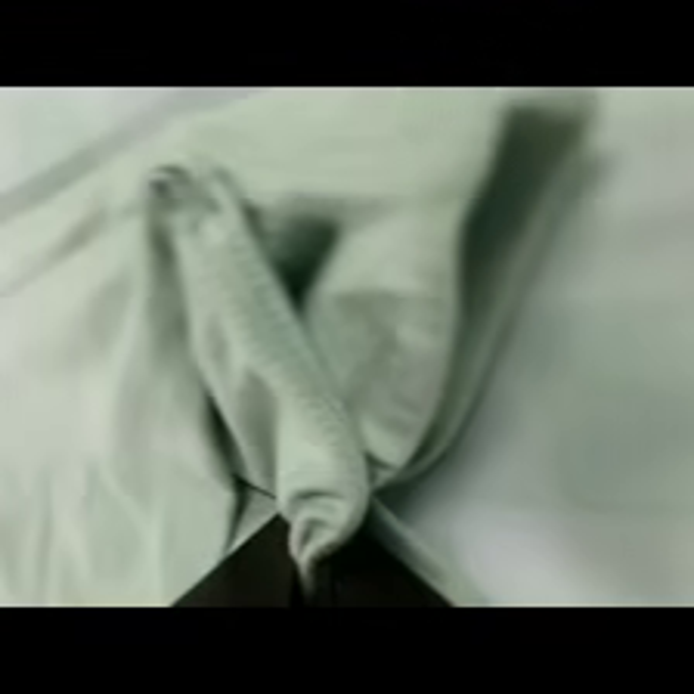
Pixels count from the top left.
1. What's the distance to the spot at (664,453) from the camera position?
12.9 cm
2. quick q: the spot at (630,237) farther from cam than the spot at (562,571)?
no
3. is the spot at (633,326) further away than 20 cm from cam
no
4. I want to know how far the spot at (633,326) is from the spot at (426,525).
6.5 cm
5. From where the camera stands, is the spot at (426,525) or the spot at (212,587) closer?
the spot at (212,587)
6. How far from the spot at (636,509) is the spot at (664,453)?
1.3 cm
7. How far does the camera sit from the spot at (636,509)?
13.5 cm
